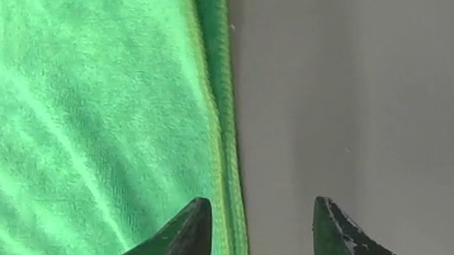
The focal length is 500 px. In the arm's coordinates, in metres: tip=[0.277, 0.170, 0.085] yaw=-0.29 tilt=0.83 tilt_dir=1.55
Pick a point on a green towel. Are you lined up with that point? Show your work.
Green towel: pixel (52, 99)
Going straight down, the gripper lands at: (310, 174)
Error right in the picture ≈ -0.129 m
Error up in the picture ≈ 0.033 m
Picture right, in the arm's axes = (cos(yaw), sin(yaw)) = (cos(-0.29), sin(-0.29)) = (0.958, -0.286)
Picture up, in the arm's axes = (-sin(yaw), cos(yaw)) = (0.286, 0.958)
Move = error right × picture right + error up × picture up = -0.129 × (0.958, -0.286) + 0.033 × (0.286, 0.958) = (-0.114, 0.069) m
Target = tip + move = (0.277, 0.170) + (-0.114, 0.069) = (0.163, 0.239) m
Length of the move = √((-0.114)² + 0.069²) = 0.133 m
Lined up (within 0.02 m)? 0.133 ≥ 0.02, so no
